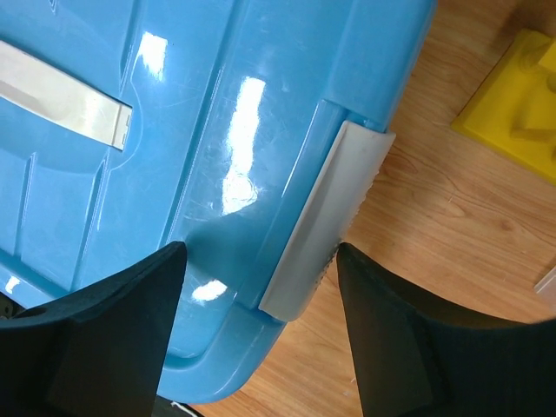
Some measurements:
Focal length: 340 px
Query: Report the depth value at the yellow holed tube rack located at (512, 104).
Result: 0.237 m, roughly.
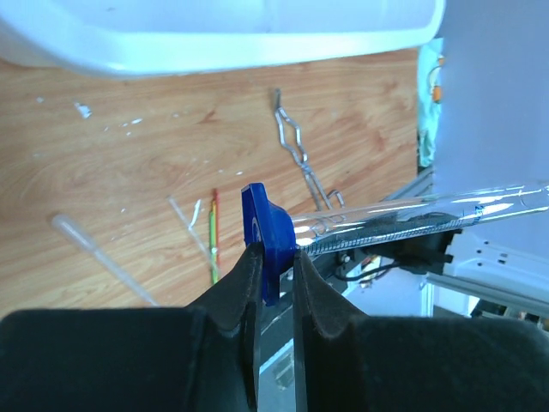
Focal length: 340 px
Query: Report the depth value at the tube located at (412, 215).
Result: 0.168 m, roughly.
